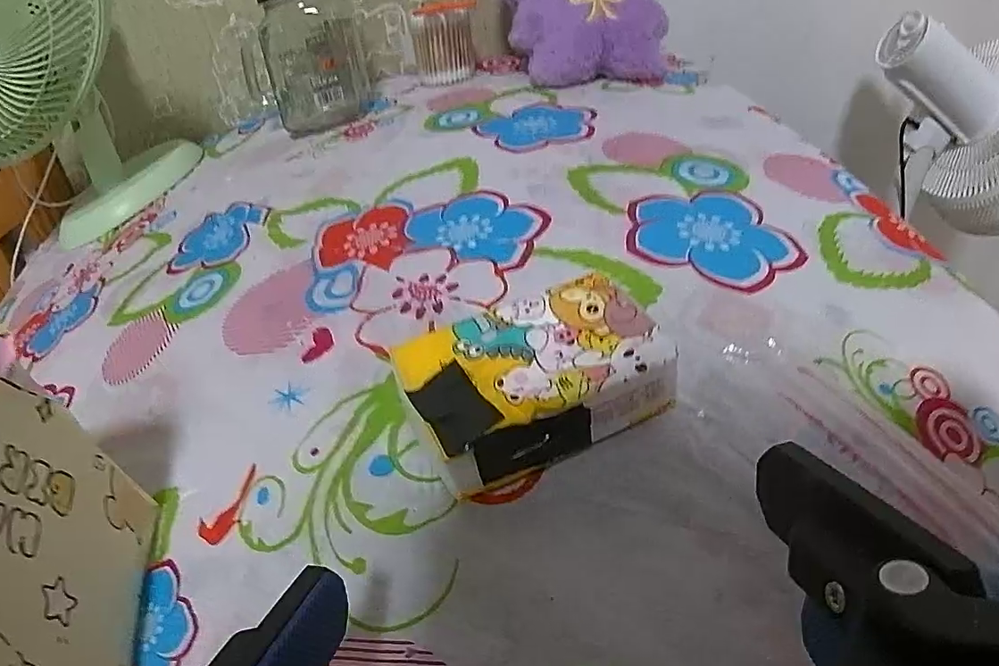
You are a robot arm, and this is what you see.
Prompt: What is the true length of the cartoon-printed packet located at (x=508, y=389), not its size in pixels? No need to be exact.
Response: 7 cm

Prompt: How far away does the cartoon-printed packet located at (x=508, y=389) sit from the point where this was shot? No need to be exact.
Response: 15 cm

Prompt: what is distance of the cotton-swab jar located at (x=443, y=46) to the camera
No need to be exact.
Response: 40 cm

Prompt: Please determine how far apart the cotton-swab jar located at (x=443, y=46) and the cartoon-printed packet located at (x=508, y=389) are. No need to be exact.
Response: 42 cm

